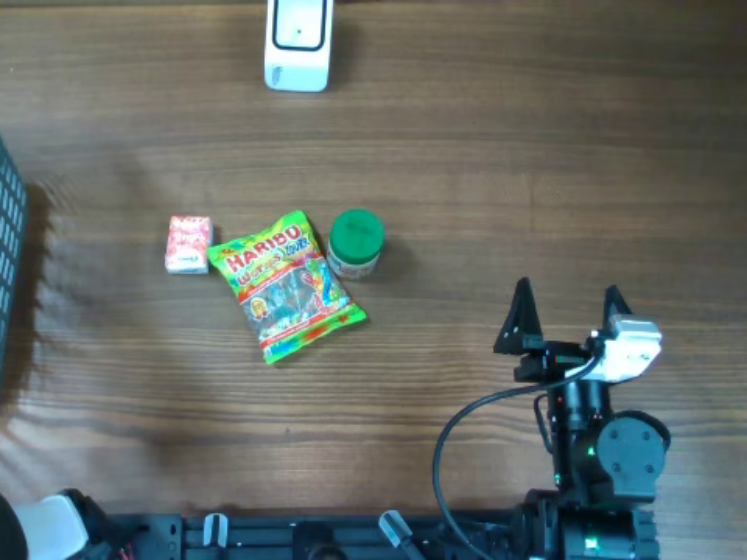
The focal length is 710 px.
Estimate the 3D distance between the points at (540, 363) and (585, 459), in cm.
10.0
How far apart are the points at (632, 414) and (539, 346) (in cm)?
10.9
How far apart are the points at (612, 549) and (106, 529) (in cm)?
47.7
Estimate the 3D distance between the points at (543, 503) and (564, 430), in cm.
7.2
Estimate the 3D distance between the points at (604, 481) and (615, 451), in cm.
2.9
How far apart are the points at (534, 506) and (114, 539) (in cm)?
42.6
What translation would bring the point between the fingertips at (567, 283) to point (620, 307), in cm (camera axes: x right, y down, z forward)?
4.8, 2.4, -1.5
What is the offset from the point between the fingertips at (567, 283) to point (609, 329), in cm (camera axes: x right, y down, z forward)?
4.5, 4.7, 0.3
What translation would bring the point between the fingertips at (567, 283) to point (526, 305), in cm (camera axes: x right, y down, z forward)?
-5.5, 2.1, -3.8
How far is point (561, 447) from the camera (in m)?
0.671
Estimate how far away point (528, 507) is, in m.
0.709
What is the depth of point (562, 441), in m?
0.671
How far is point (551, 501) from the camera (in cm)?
64.8
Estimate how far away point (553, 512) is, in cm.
64.4
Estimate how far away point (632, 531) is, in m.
0.632
